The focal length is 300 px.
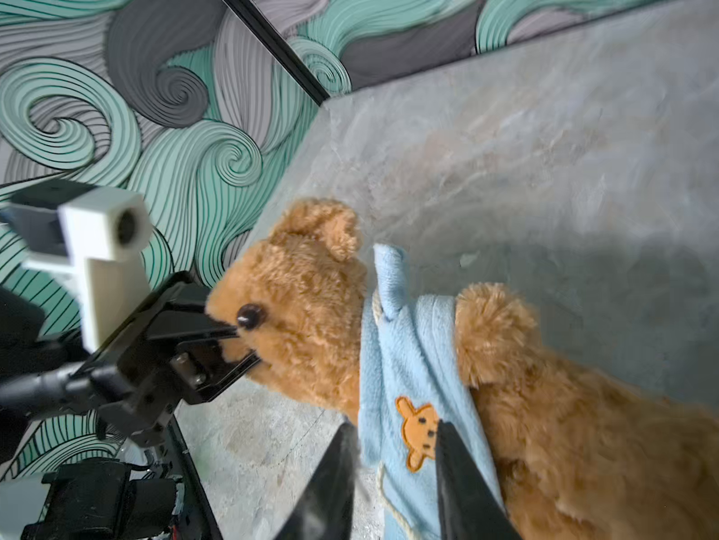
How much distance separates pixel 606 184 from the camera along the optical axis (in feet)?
0.823

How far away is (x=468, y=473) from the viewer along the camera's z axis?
6.8 centimetres

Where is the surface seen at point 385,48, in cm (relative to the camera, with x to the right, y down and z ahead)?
(5.3, -40.5, 58.5)

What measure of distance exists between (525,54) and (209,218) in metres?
0.676

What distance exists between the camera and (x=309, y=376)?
191 millimetres

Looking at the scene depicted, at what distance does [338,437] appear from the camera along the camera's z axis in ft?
0.274

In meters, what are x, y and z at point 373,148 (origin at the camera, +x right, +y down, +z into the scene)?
(0.029, -0.202, 0.535)

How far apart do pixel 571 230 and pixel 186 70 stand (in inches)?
29.58

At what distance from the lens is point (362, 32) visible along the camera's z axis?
0.581 metres

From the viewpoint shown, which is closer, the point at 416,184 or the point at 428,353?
the point at 428,353

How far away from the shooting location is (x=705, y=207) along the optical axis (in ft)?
0.646

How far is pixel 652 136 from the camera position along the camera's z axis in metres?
0.240

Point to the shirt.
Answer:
(406, 356)

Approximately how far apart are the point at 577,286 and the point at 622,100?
0.191 m

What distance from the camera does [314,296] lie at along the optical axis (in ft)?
0.610

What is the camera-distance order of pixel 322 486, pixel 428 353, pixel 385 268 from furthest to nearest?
pixel 385 268 → pixel 428 353 → pixel 322 486

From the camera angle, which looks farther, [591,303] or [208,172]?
[208,172]

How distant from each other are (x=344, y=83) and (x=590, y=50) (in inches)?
21.63
